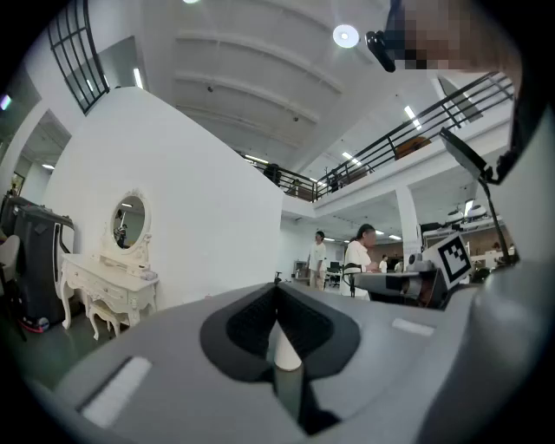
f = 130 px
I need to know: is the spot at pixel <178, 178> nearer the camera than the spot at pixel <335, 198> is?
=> yes
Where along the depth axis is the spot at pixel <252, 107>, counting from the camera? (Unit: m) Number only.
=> 3.76
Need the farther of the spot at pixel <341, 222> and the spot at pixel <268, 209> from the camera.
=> spot at pixel <341, 222>
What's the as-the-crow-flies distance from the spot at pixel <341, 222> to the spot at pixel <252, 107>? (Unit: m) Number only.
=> 5.21
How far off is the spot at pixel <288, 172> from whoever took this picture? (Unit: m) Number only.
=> 3.74
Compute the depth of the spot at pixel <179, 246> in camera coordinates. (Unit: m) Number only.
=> 1.13
